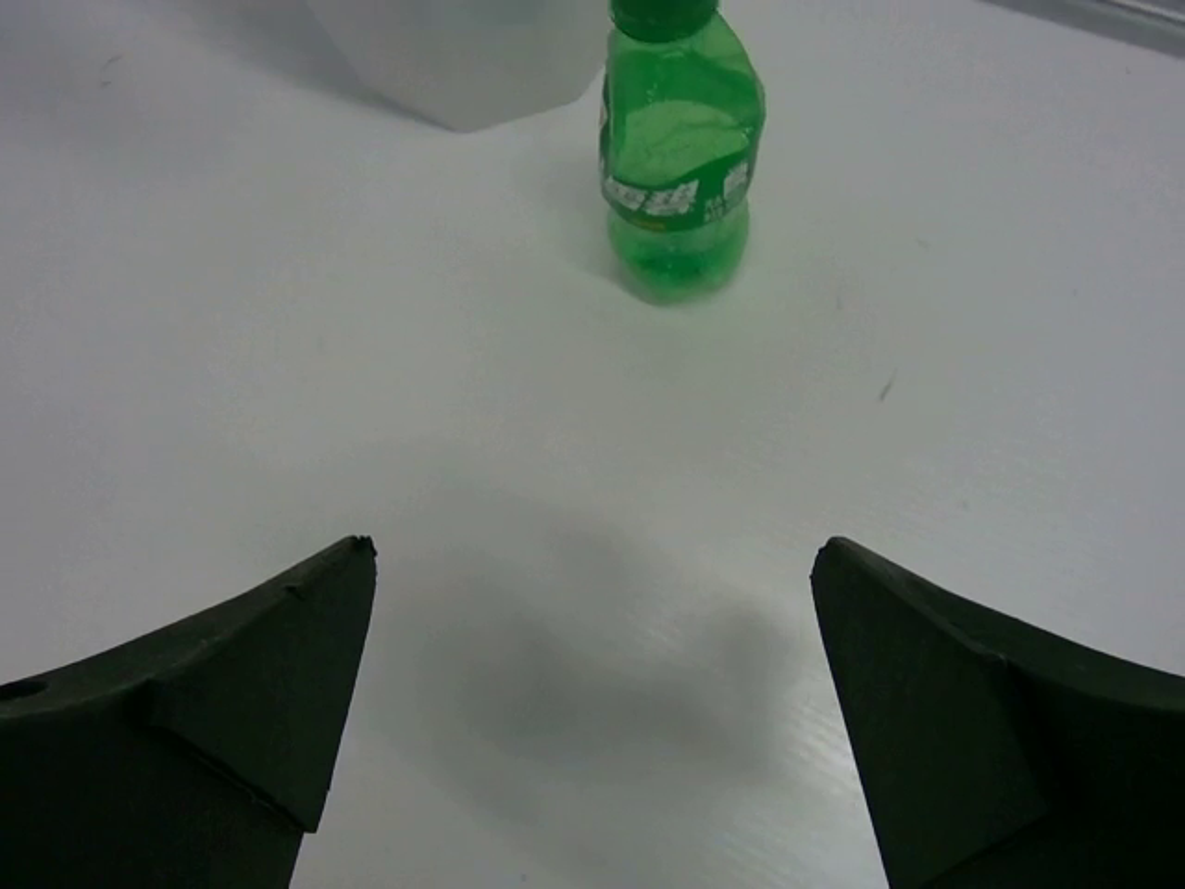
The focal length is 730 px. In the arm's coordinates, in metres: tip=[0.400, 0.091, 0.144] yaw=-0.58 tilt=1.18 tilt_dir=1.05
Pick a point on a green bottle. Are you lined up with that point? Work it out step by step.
Green bottle: pixel (686, 97)
Going straight down, the gripper lands at: (648, 627)
Error right in the image ≈ 0.024 m
Error up in the image ≈ 0.150 m
Image right, in the arm's axes = (cos(yaw), sin(yaw)) = (cos(-0.58), sin(-0.58)) = (0.836, -0.548)
Image up, in the arm's axes = (-sin(yaw), cos(yaw)) = (0.548, 0.836)
Move = error right * image right + error up * image up = 0.024 * (0.836, -0.548) + 0.150 * (0.548, 0.836) = (0.102, 0.112) m
Goal = tip + move = (0.400, 0.091) + (0.102, 0.112) = (0.502, 0.203) m
Length of the move = sqrt(0.102^2 + 0.112^2) = 0.151 m
Lined up (within 0.02 m)? 0.151 >= 0.02, so no
